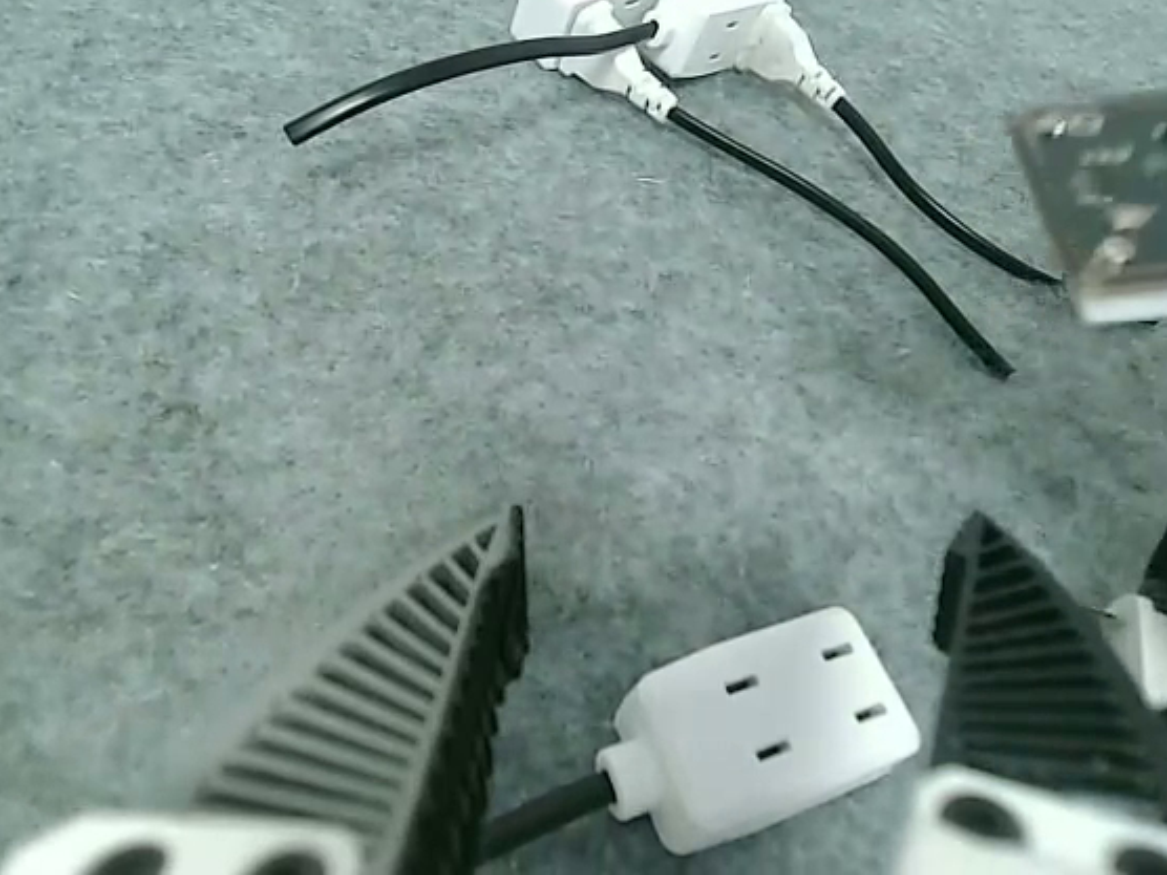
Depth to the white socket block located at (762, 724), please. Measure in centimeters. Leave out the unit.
16.7

